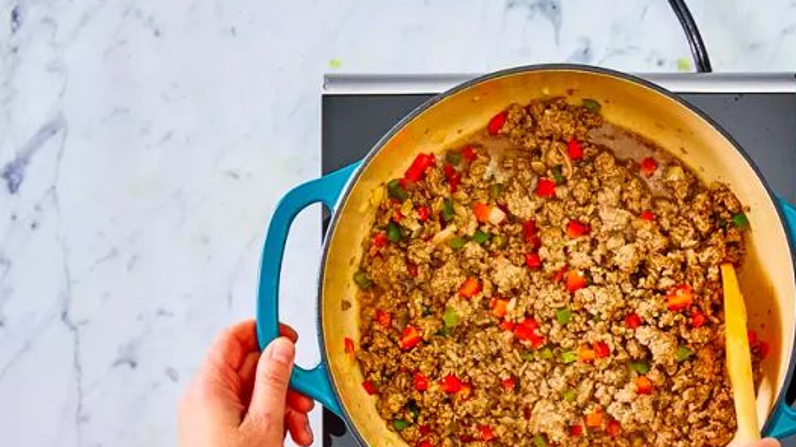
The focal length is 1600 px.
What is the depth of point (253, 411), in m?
0.88
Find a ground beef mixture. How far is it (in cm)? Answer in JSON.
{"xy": [551, 311], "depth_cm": 94.3}
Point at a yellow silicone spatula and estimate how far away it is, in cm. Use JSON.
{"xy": [742, 368], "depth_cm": 89.8}
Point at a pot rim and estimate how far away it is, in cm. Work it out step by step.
Location: (412, 117)
Opposite edges: (362, 444), (702, 112)
Size in the image = √((702 − 362)² + (444 − 112)²) = 475 px
True size ≈ 26.4 cm
Distance from the camera = focal length × true size / size in the image = 1600 × 26.4 / 475 = 88.9 cm
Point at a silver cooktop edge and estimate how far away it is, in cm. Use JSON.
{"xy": [656, 78], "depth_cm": 97.7}
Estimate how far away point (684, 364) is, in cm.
93.9
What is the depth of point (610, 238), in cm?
94.1
